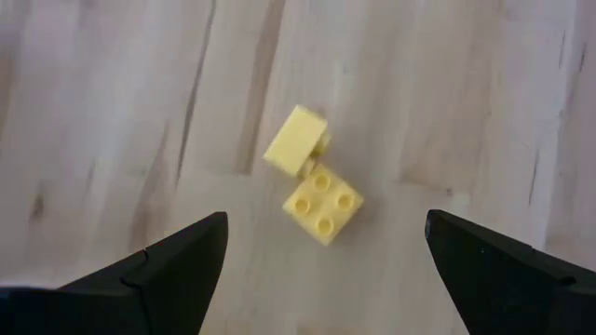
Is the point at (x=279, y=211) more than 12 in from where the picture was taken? no
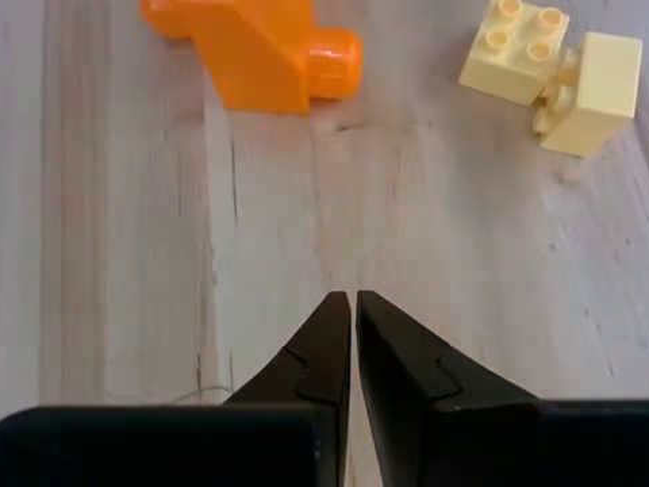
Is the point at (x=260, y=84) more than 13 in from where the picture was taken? no
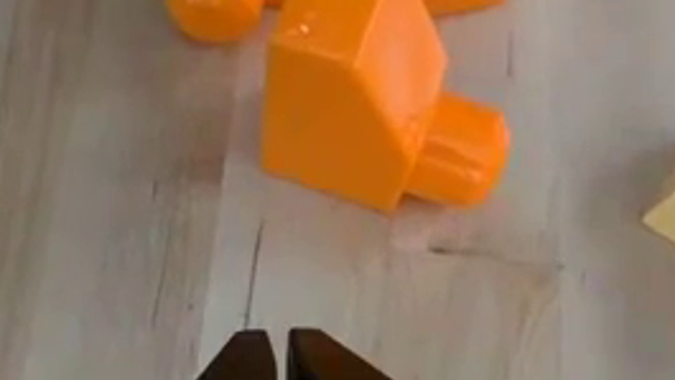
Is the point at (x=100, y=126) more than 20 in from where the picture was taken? no
